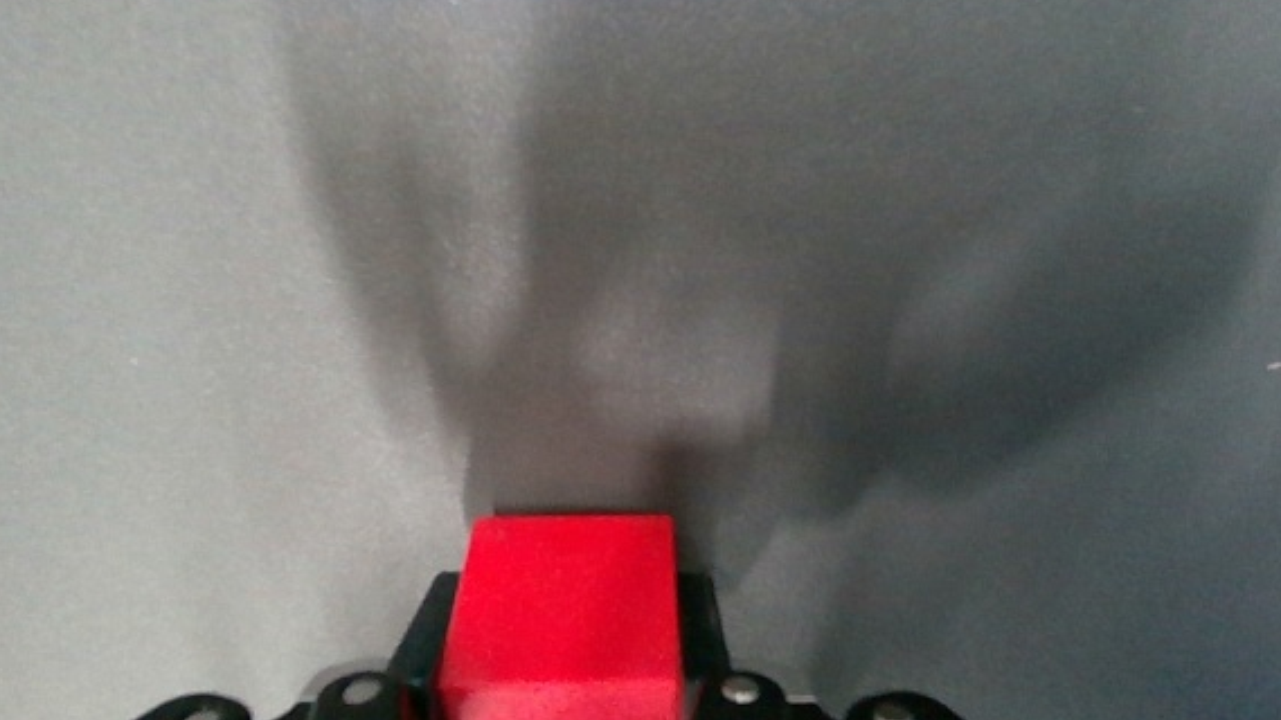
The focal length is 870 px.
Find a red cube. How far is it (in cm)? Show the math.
Position in the image: (563, 664)
Edge pixels: (440, 670), (683, 670)
Span in pixels = 683 - 440 = 243 px
Actual span ≈ 3.4 cm
Depth = focal length × actual span / span in pixels = 870 × 3.4 / 243 = 12.2 cm
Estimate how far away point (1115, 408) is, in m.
0.136
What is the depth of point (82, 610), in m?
0.176
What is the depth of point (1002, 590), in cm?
15.5
